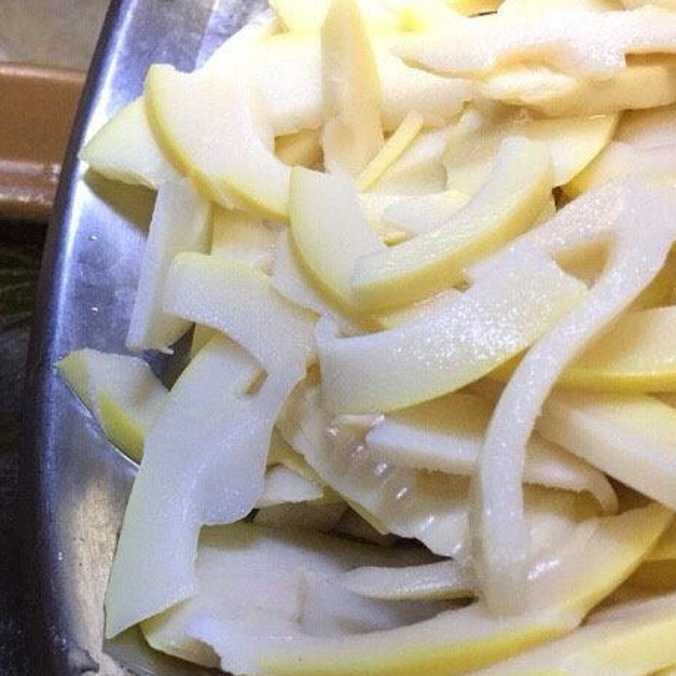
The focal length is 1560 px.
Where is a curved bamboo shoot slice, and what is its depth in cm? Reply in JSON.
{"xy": [449, 628], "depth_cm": 31.5}
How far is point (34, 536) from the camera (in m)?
0.37
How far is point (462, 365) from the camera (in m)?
0.32
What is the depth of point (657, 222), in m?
0.32
